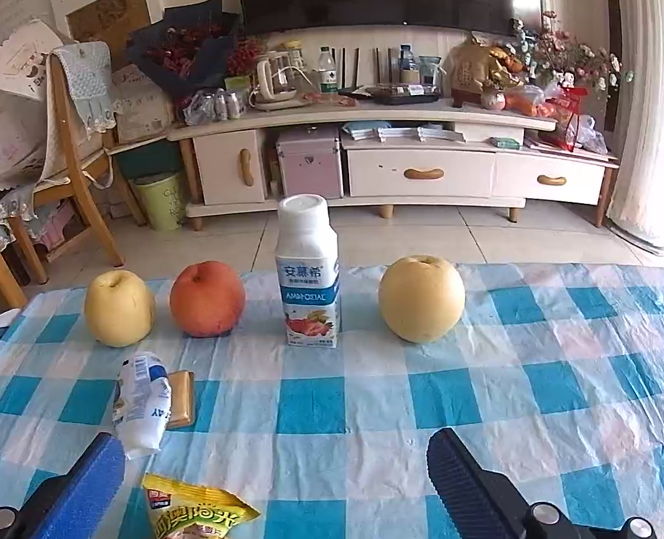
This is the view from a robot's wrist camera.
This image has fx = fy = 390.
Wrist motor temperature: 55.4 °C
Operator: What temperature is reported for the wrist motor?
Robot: The reported wrist motor temperature is 55.4 °C.
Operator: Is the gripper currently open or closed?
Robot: The gripper is open.
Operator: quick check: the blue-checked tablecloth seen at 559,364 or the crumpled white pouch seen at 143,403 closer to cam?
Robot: the crumpled white pouch
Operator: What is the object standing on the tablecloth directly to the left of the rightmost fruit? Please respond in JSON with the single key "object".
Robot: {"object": "white and blue bottle"}
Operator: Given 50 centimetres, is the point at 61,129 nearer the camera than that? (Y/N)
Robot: N
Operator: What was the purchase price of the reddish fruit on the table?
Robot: The price of the reddish fruit cannot be determined from the photo.
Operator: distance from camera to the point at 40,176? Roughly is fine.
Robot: 116 centimetres
